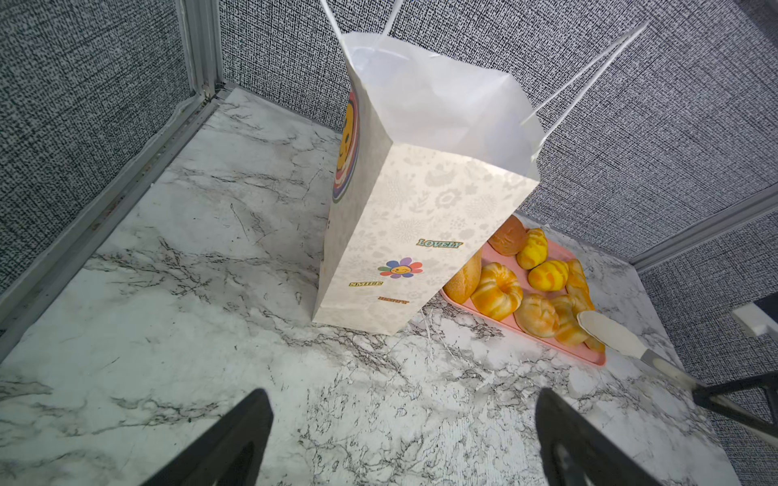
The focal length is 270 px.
Suppose a fan blew on the brown bun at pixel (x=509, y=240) from the side that faces the centre of the picture. Which way would it get pushed, right or left?
Right
If the robot shifts sideways to the camera's right, does it go away from or toward the brown bun?
Toward
